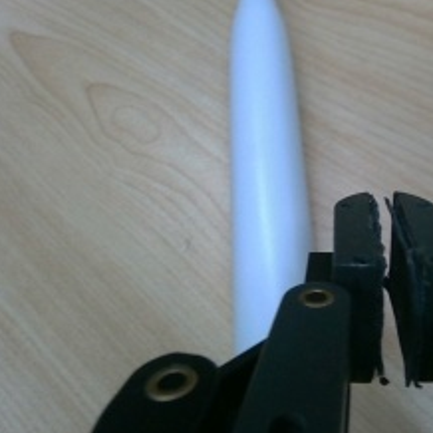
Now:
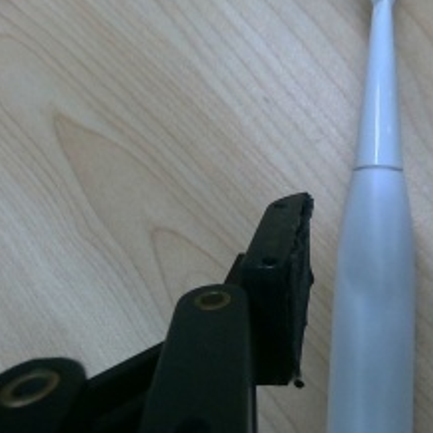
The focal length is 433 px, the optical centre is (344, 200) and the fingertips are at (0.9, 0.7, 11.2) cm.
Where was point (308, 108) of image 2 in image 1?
[210, 0]
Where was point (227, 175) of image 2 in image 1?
[149, 44]
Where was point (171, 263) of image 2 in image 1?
[102, 103]
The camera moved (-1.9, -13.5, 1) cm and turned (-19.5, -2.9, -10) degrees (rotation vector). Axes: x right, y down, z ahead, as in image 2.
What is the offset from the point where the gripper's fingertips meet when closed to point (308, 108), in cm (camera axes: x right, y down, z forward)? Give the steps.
Match in image 1: (210, 0)
Lens distortion: small
With the camera's turn undone = (210, 0) rotated by (19.5, 2.9, 10) degrees = (261, -243)
Parallax in y = -243 - 108 = -351 px
Pixels from centre = -243 - 200 = -443 px
Depth = (focal length * move down - pixels from centre * move ahead) / parallax = (433 * (-13.5) - (-443) * 1) / (-351) = (-5845.5 - (-443)) / (-351) = -5402.5 / (-351) = 15.4 cm
Right of the camera = (x - centre x) * depth / focal length = (308 - 344) * 15.4 / 433 = -1.3 cm
Down from the camera = (y - centre y) * depth / focal length = (108 - 200) * 15.4 / 433 = -3.3 cm
From the fingertips = (right, down, depth) - fingertips = (-1.3, -3.3, 15.4) - (0.9, 0.7, 11.2) = (-2.2, -4.0, 4.2) cm
Would the fingertips close on that exact spot? no
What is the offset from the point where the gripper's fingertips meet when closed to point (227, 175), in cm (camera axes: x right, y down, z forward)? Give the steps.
Match in image 1: (149, 44)
Lens distortion: small
With the camera's turn undone = (149, 44) rotated by (19.5, 2.9, 10) degrees = (184, -188)
Parallax in y = -188 - 175 = -363 px
Pixels from centre = -188 - 200 = -388 px
Depth = (focal length * move down - pixels from centre * move ahead) / parallax = (433 * (-13.5) - (-388) * 1) / (-363) = (-5845.5 - (-388)) / (-363) = -5457.5 / (-363) = 15.0 cm
Right of the camera = (x - centre x) * depth / focal length = (227 - 344) * 15.0 / 433 = -4.1 cm
Down from the camera = (y - centre y) * depth / focal length = (175 - 200) * 15.0 / 433 = -0.9 cm
From the fingertips = (right, down, depth) - fingertips = (-4.1, -0.9, 15.0) - (0.9, 0.7, 11.2) = (-5.0, -1.6, 3.8) cm
Would the fingertips close on that exact spot? no
